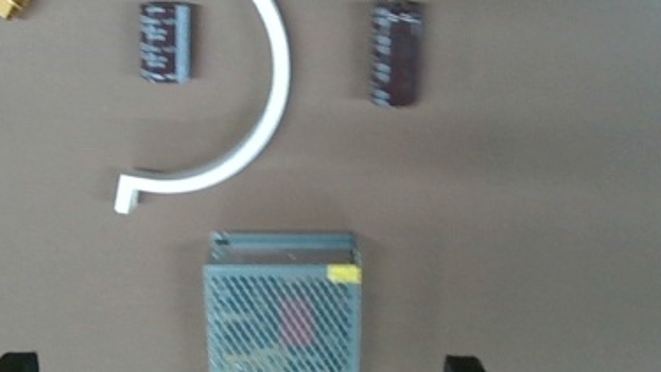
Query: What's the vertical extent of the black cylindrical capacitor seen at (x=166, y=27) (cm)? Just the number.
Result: 2.8
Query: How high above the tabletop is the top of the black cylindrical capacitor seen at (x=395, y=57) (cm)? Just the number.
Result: 2.7
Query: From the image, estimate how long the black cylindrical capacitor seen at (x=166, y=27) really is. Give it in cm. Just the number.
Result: 4.7
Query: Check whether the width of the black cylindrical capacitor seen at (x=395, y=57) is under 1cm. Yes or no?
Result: No
